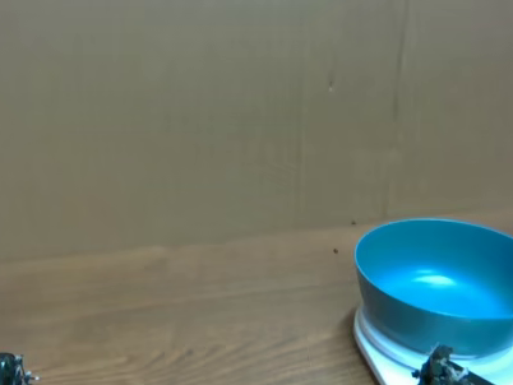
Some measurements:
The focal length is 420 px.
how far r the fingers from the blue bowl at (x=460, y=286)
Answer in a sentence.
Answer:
It measures 42.4 cm.
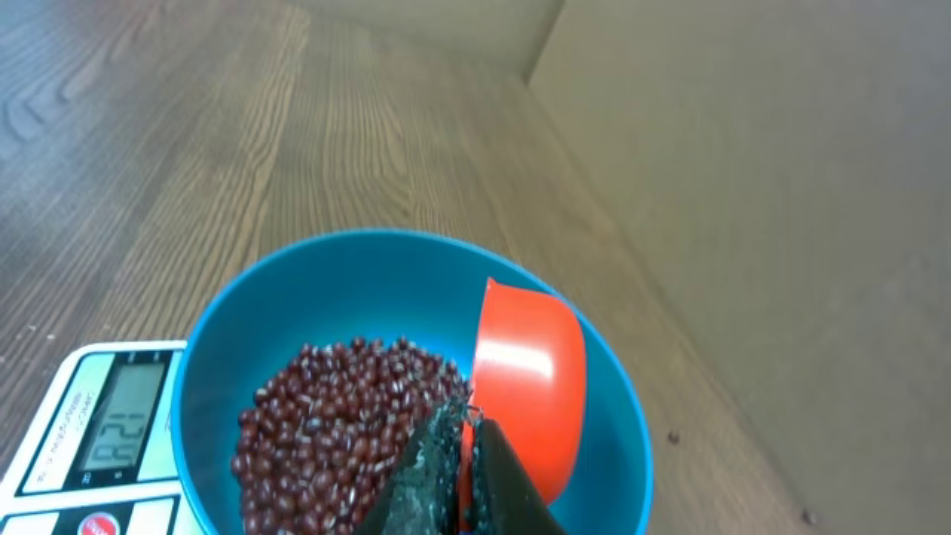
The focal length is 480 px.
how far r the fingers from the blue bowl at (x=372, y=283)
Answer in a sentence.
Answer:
It measures 15.2 cm.
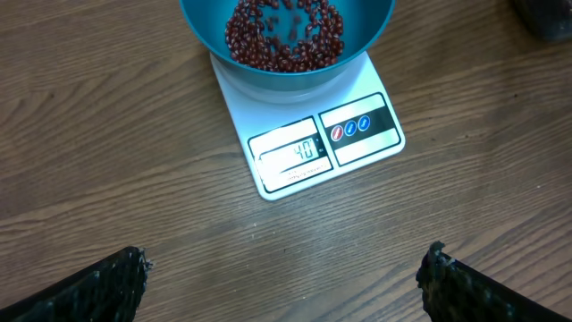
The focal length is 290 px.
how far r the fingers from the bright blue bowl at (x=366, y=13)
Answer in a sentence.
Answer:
It measures 23.8 cm.
